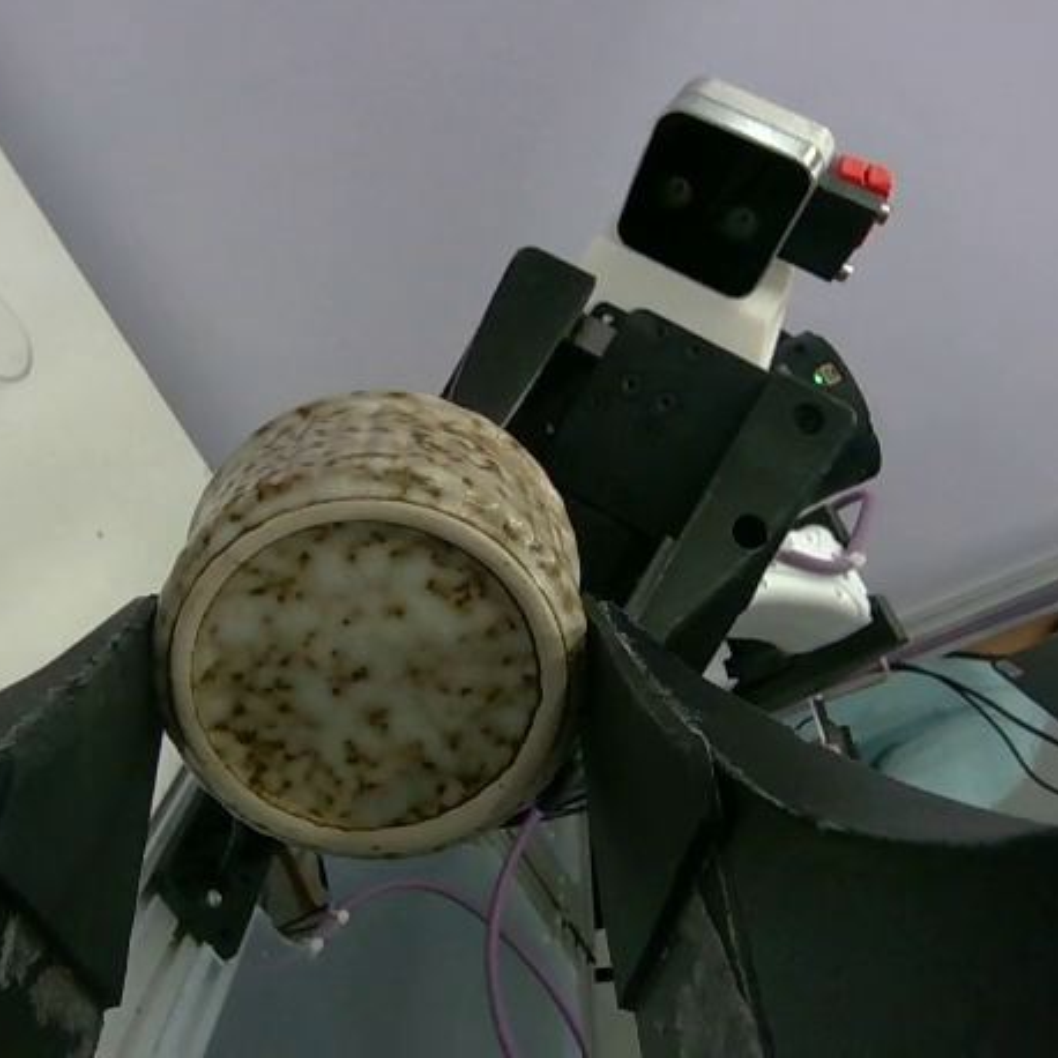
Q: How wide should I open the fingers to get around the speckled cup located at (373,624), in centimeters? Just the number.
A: 6.1
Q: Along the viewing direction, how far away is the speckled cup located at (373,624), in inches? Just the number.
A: 5.0
